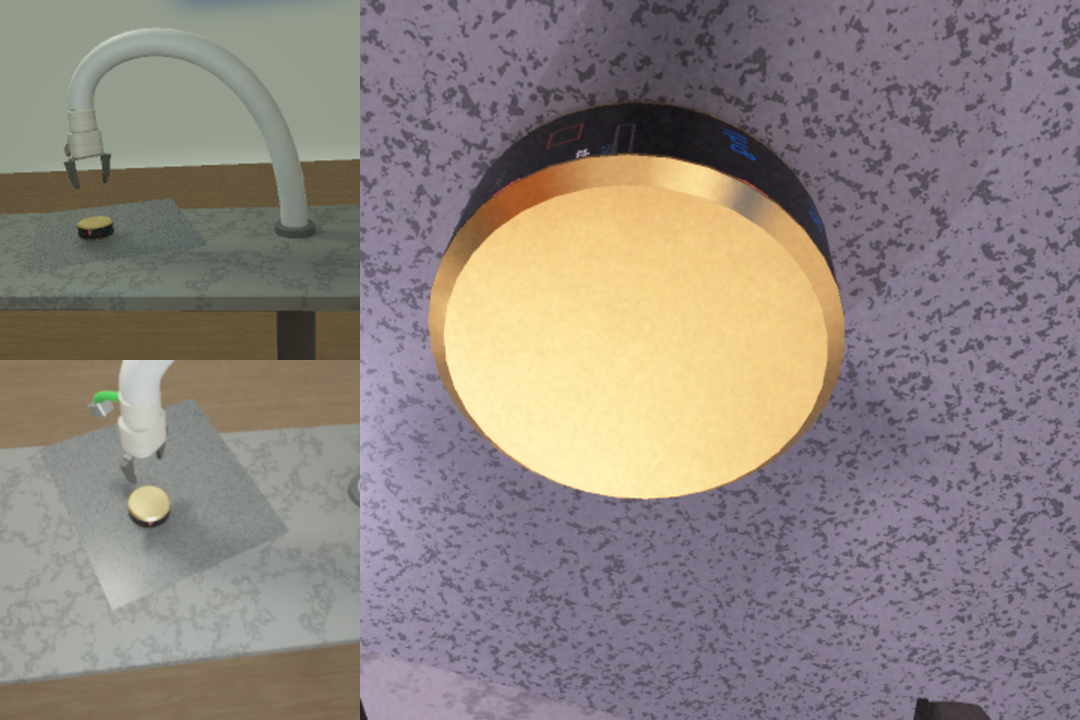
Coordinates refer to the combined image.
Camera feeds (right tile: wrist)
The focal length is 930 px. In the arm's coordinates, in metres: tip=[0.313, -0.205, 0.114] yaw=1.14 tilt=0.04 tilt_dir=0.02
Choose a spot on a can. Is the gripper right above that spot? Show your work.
Can: pixel (639, 303)
Where the gripper would land: (664, 328)
Error right in the image ≈ -0.005 m
Error up in the image ≈ 0.006 m
Image right, in the arm's axes = (cos(yaw), sin(yaw)) = (cos(1.14), sin(1.14)) = (0.418, 0.909)
Image up, in the arm's axes = (-sin(yaw), cos(yaw)) = (-0.909, 0.418)
Move = error right × image right + error up × image up = -0.005 × (0.418, 0.909) + 0.006 × (-0.909, 0.418) = (-0.008, -0.002) m
New position = tip + move = (0.313, -0.205) + (-0.008, -0.002) = (0.305, -0.207) m
Distance to move = √((-0.008)² + (-0.002)²) = 0.008 m
Lined up (within 0.02 m)? 0.008 < 0.02, so yes
